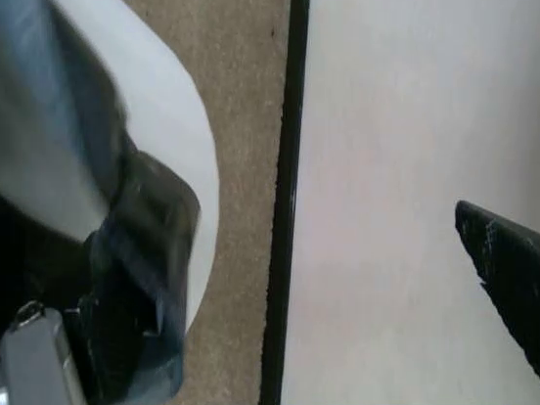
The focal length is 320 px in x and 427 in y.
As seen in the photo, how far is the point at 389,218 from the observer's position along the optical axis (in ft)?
1.050

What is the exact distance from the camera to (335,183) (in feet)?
1.328

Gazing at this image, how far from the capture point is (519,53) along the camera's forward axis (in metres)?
0.226

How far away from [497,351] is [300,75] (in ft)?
1.245

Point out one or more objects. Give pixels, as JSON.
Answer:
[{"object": "cream-white trash bin", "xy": [177, 117]}]

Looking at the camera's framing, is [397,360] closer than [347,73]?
Yes

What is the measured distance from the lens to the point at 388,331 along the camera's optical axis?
30.3 cm

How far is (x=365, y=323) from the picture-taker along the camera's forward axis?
33.3 cm

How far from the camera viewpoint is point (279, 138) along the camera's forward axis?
0.531 meters

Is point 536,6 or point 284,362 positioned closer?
point 536,6

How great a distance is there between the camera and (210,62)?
1.574 ft

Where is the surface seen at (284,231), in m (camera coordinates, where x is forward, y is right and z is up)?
(0.499, 0.022, -0.033)

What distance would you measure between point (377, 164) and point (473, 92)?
0.108m

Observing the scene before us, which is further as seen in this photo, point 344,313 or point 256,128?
point 256,128

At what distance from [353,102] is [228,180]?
0.207 m

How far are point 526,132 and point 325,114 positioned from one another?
25.1 centimetres

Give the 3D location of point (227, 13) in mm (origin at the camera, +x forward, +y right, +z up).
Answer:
(493, -66, 221)

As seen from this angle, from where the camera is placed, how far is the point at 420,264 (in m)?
0.282
